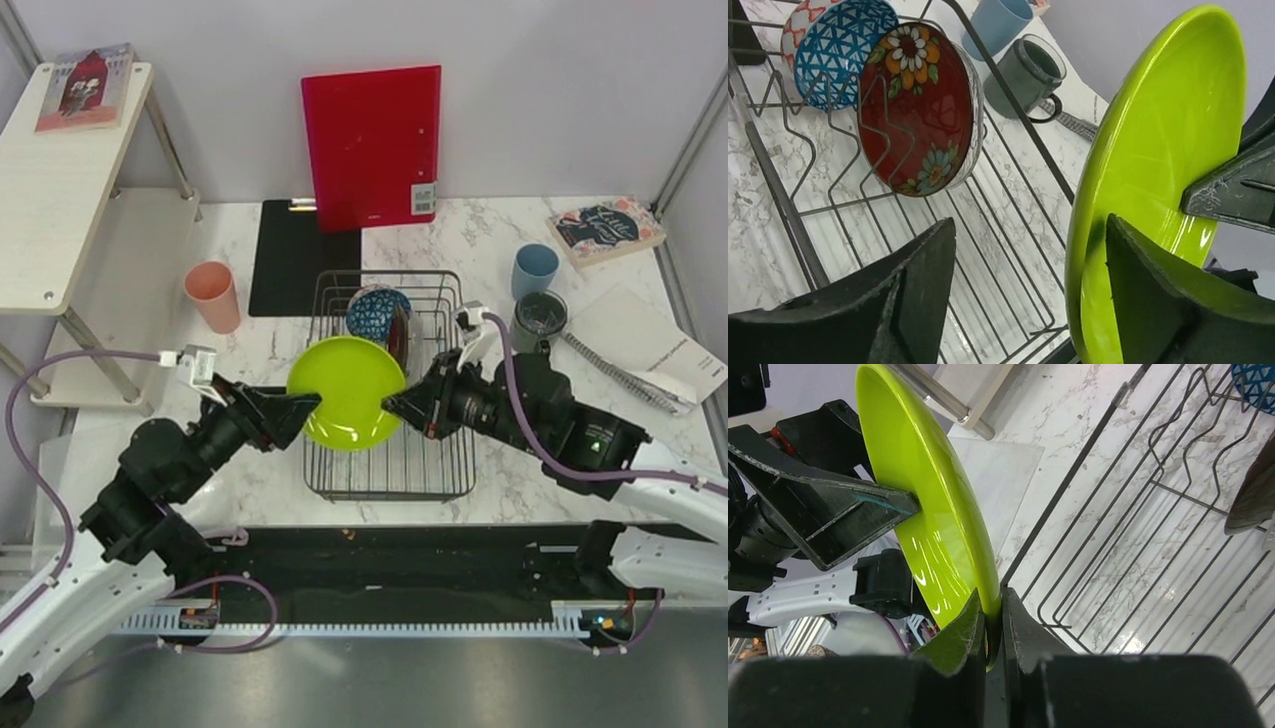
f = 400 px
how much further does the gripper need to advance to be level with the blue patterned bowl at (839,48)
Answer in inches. 10.9in
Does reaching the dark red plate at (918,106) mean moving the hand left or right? Left
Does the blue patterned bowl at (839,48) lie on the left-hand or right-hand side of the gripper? Left
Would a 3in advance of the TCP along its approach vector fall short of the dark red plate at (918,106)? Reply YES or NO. YES
